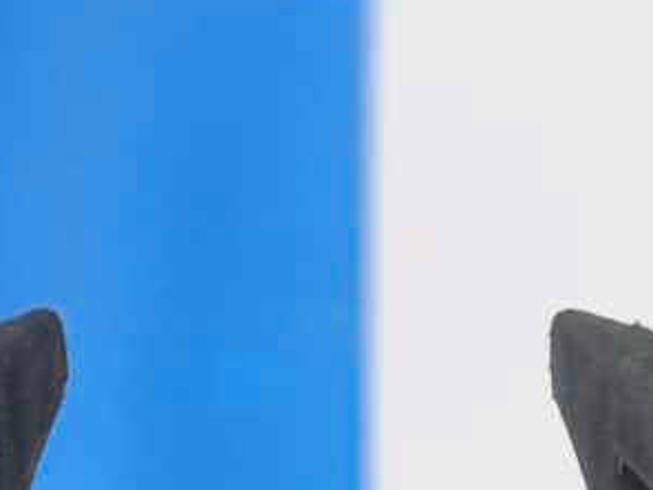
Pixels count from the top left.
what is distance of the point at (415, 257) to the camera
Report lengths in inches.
Maybe 11.0 in.

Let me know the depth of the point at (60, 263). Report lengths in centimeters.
The camera is 27.3 cm from the point at (60, 263).

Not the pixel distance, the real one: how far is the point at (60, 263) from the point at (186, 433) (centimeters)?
Around 4.0 cm.

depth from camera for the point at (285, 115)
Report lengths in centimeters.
27.7 cm from the camera.

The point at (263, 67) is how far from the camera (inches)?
Close to 10.9 in.

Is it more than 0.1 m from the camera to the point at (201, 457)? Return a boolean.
true

